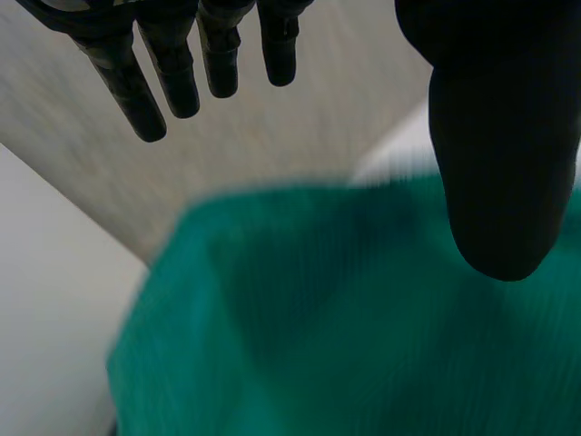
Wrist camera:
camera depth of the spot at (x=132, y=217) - 537mm
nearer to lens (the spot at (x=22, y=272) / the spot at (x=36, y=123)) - the spot at (x=22, y=272)
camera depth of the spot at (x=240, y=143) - 550mm
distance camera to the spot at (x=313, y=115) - 568mm
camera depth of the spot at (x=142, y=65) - 487mm
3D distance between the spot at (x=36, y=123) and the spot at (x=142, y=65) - 161mm
